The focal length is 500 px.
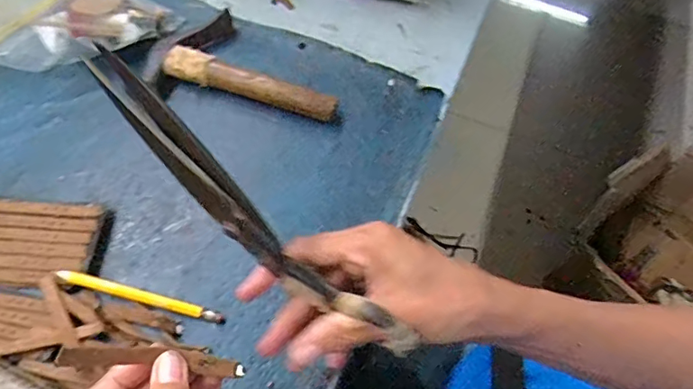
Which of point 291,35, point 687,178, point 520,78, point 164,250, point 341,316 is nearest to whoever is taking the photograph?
point 341,316

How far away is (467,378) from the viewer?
0.417 metres

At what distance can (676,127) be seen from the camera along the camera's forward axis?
1188 mm

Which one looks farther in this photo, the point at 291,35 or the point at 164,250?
the point at 291,35

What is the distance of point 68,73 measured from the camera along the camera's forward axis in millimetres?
435

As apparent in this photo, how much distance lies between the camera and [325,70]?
17.82 inches

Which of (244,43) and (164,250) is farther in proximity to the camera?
(244,43)

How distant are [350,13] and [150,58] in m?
0.192

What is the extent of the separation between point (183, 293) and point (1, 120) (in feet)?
0.735

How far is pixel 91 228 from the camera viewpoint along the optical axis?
1.224 ft

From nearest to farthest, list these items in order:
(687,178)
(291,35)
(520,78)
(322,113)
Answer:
(322,113)
(291,35)
(687,178)
(520,78)

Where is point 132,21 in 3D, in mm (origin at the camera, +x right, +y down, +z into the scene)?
(-193, -156, 441)

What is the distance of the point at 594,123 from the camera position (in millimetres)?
1373

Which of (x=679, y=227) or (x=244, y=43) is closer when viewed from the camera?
(x=244, y=43)

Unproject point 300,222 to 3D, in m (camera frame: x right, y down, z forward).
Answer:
(-0.037, 0.023, 0.405)

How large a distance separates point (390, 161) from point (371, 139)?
27mm

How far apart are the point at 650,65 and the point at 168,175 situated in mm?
1065

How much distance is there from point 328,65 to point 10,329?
323 mm

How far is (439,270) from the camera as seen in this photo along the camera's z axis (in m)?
0.283

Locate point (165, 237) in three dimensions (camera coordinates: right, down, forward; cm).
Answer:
(-14.2, 3.3, 38.7)

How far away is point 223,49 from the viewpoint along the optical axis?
46.8 cm

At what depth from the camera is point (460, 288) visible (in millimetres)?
279

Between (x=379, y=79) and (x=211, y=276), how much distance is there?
8.92 inches
